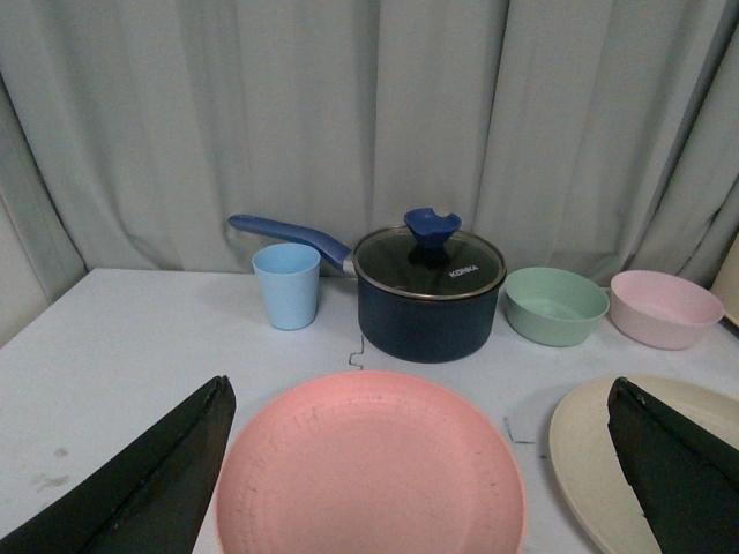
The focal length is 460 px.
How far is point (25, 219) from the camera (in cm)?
54.9
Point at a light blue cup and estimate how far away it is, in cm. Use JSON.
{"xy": [291, 299], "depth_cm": 52.0}
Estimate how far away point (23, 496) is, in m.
0.363
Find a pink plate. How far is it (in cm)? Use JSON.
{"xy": [363, 461], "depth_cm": 39.1}
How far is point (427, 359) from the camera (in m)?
0.503
